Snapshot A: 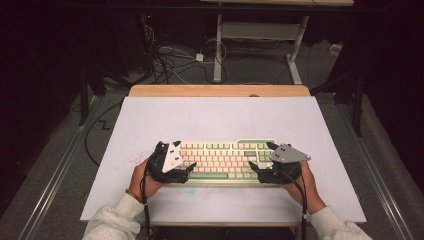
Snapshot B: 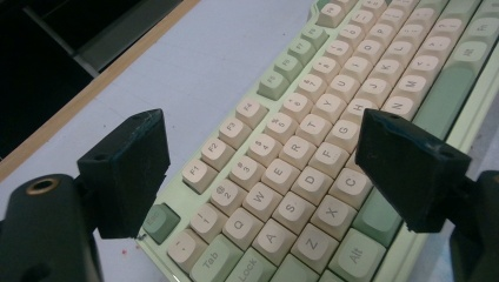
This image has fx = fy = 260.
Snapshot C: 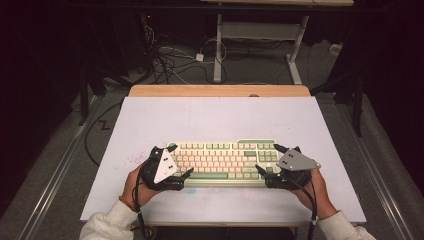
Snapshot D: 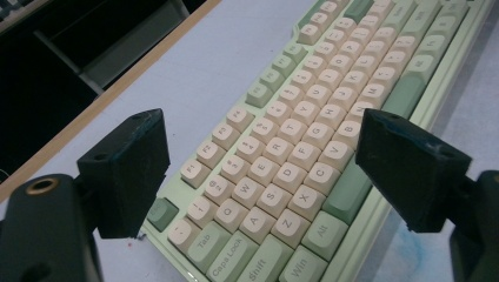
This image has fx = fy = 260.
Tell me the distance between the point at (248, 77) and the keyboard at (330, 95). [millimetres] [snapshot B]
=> Around 113 mm.
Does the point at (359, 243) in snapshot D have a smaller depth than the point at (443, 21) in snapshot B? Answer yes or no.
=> Yes.
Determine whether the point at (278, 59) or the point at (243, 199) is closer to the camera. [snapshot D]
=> The point at (243, 199).
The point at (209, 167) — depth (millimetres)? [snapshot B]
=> Around 164 mm.
